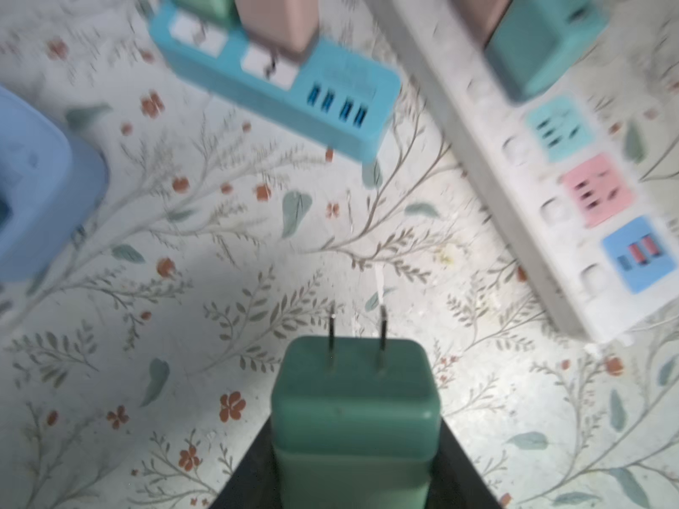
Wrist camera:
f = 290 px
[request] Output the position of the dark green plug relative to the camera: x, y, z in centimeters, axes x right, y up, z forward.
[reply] [0.1, -3.1, 6.6]
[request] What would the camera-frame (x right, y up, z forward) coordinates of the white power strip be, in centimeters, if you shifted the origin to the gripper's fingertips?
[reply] [8.8, 10.8, 8.0]
